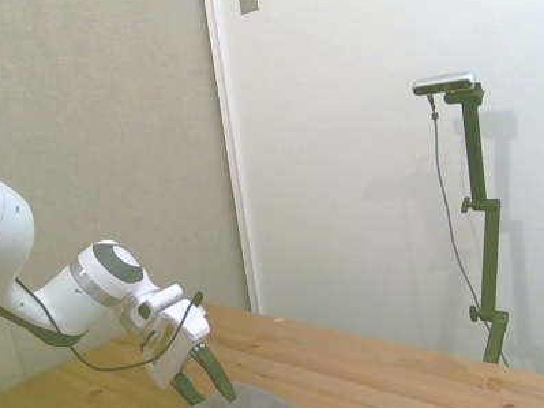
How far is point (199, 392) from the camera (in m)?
0.91
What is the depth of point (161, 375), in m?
0.93
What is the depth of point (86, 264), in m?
0.81
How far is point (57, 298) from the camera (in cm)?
80.7
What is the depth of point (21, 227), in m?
0.63
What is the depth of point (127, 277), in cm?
82.7
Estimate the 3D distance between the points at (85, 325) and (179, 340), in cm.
14.5
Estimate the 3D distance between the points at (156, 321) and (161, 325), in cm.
1.3
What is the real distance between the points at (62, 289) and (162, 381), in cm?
24.4
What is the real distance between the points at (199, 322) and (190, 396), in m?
0.15
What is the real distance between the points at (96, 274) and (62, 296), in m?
0.06
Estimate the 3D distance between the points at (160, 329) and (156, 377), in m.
0.12
